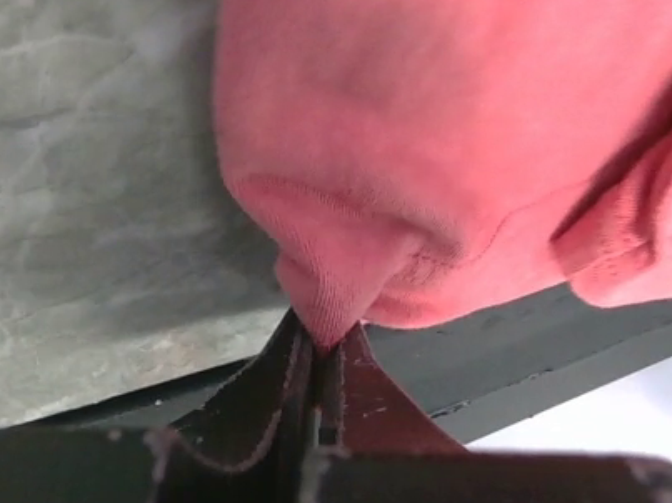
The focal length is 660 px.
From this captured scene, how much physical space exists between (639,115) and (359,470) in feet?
0.442

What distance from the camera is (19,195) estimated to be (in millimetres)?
101

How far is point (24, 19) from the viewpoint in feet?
0.268

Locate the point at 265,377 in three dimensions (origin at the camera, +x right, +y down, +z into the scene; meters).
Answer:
(-0.011, 0.019, 0.100)

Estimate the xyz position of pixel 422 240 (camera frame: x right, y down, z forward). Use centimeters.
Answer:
(1.8, -0.2, 13.5)

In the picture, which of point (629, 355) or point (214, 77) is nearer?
point (214, 77)

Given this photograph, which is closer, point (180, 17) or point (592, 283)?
point (180, 17)

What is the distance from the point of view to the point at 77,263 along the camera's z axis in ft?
0.387

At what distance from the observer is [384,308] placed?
0.484ft

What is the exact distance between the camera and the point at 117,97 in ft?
0.314

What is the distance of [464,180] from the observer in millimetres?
130

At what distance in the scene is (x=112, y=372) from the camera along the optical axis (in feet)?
0.485

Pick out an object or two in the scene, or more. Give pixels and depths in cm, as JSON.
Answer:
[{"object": "salmon shirt", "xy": [524, 57], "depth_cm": 11.5}]

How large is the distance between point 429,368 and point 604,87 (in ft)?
0.379

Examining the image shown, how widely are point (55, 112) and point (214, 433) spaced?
51 millimetres

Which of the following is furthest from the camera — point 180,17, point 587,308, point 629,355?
point 629,355

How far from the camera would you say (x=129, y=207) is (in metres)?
0.113

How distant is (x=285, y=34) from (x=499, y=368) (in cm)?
17.7
